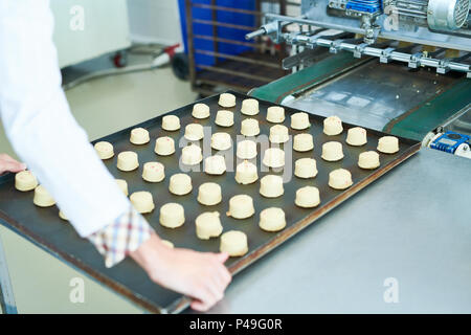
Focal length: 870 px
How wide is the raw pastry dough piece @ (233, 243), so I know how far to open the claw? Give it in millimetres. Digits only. 46
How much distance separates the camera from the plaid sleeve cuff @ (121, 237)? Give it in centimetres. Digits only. 138.2
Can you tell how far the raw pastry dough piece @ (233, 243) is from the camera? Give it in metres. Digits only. 1.530
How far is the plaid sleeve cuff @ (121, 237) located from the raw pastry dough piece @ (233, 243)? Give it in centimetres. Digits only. 23.2
